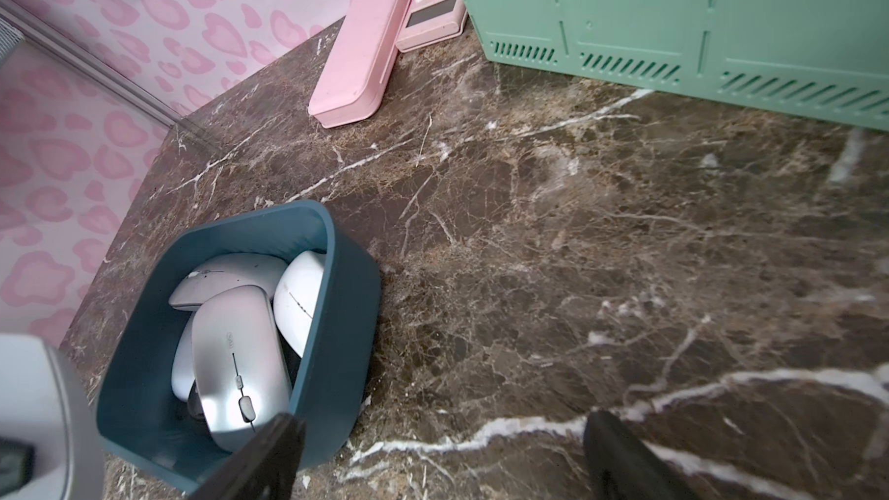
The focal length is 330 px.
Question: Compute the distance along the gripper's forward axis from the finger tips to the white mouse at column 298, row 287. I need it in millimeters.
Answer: About 140 mm.

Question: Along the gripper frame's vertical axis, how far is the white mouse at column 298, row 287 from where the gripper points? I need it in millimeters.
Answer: 46 mm down.

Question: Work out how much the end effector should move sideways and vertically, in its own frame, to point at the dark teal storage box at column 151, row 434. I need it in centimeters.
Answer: 23.1 cm to the left, 15.8 cm down.

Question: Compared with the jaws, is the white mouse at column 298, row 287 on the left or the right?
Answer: Left.

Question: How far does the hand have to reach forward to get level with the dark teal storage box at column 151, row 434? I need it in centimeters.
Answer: About 10.9 cm.

